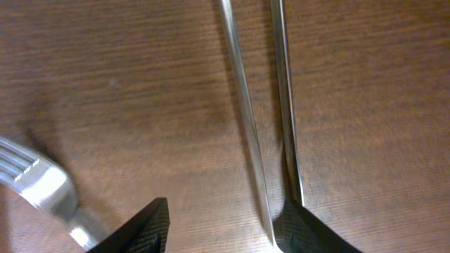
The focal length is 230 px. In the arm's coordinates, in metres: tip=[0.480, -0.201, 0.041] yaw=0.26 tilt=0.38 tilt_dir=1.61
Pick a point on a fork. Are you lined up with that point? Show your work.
Fork: at (33, 176)
Going straight down, the gripper lands at: (216, 177)
Gap right in the image ≈ -0.109 m
Gap up in the image ≈ 0.002 m
Image right, in the arm's axes = (cos(yaw), sin(yaw)) = (cos(0.26), sin(0.26)) = (0.966, 0.257)
Image up, in the arm's axes = (-sin(yaw), cos(yaw)) = (-0.257, 0.966)
Move = gap right × image right + gap up × image up = -0.109 × (0.966, 0.257) + 0.002 × (-0.257, 0.966) = (-0.106, -0.026) m
Goal = tip + move = (0.480, -0.201) + (-0.106, -0.026) = (0.374, -0.227) m
Length of the move = √((-0.106)² + (-0.026)²) = 0.109 m
Lined up (within 0.02 m)? 0.109 ≥ 0.02, so no
